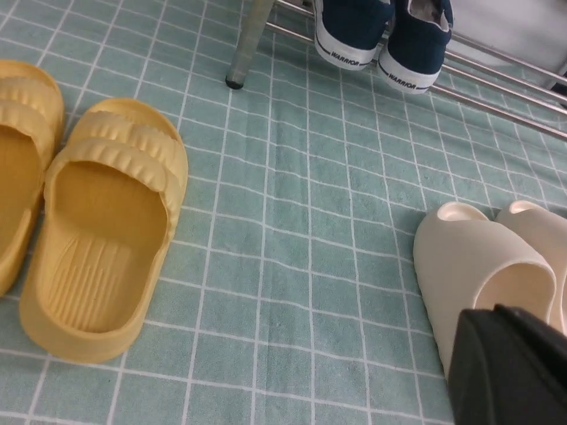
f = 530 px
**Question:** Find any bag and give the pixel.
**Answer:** No bag in this image.

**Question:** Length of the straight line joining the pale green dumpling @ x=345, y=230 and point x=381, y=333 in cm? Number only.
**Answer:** Not in this picture.

**Question:** Distance of the shoes @ x=353, y=29 from camera < 100 cm? True or false?
**Answer:** True.

